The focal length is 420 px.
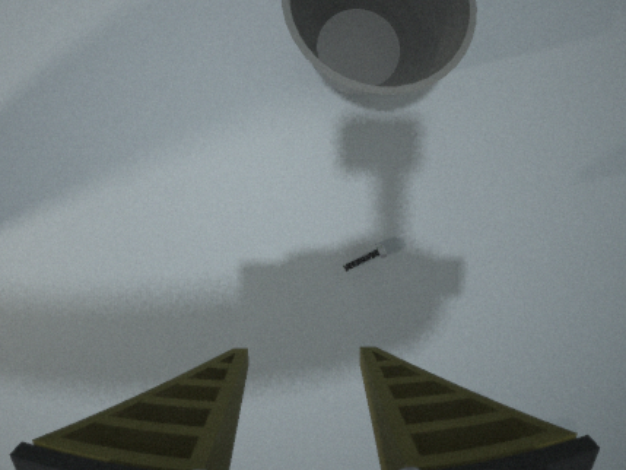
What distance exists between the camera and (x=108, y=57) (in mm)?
224

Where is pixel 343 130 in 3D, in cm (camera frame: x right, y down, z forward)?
(1.8, -5.9, 23.4)

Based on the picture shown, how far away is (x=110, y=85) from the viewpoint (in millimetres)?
227

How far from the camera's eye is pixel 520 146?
0.236 meters

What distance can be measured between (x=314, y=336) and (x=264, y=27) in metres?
0.188

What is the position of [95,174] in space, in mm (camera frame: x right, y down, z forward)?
(-136, -35, 238)

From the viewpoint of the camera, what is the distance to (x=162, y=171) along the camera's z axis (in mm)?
238

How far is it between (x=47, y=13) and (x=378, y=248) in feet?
0.873

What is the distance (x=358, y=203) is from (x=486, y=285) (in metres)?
0.099

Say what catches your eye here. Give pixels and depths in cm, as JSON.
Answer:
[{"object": "cup", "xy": [378, 5], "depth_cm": 20.6}, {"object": "bolt", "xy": [366, 257], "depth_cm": 24.1}]

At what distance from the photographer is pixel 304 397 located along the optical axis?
10.50 inches

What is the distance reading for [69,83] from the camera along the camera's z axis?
0.226m

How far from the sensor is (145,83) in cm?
22.7

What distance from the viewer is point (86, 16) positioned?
0.714 ft
